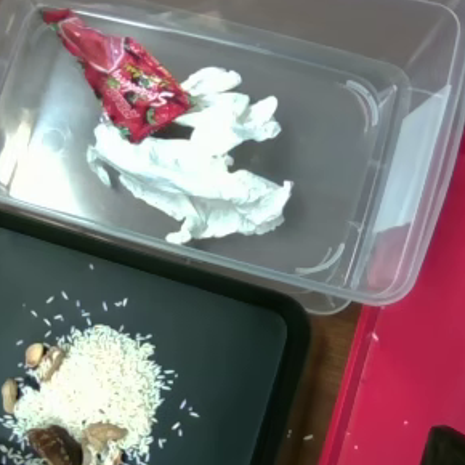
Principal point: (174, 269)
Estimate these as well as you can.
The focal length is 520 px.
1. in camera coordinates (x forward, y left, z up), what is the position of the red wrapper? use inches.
14.3, 0.8, 4.7
